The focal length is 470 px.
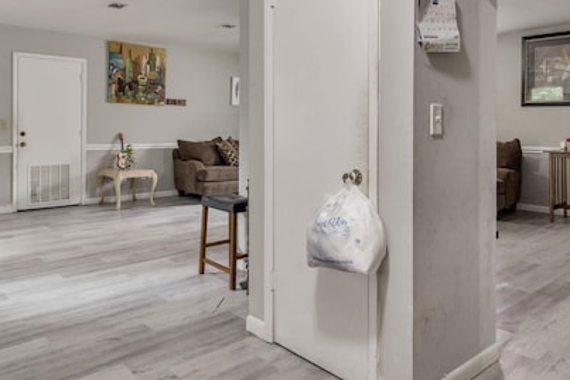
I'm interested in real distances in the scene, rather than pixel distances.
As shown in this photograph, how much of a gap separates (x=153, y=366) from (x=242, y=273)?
56.2 inches

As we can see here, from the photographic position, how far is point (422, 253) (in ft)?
6.12

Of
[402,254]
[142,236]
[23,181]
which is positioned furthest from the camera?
[23,181]

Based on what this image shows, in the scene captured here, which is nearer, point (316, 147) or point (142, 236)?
point (316, 147)

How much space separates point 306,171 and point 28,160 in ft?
16.9

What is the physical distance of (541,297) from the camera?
3187 millimetres

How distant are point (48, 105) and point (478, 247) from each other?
581cm

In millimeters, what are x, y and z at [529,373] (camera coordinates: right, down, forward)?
(1094, 815, 2232)

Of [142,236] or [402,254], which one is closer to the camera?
[402,254]

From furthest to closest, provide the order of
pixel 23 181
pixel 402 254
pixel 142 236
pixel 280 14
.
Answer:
pixel 23 181
pixel 142 236
pixel 280 14
pixel 402 254

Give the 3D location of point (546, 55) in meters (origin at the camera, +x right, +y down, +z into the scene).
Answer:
(3.23, -1.67, 5.80)

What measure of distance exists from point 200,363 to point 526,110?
18.0 ft

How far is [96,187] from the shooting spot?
22.2 ft

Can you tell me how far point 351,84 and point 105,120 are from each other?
5569mm

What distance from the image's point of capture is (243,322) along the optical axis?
276cm

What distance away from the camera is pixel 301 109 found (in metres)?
2.21

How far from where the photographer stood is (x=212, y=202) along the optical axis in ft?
11.1

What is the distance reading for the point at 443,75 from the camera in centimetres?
188

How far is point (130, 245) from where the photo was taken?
14.6 feet

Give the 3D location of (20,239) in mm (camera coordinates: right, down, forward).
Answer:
(-2572, 471, 4631)

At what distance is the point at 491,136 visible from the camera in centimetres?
218

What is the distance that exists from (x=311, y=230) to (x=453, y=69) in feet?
2.89

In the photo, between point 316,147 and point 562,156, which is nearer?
point 316,147
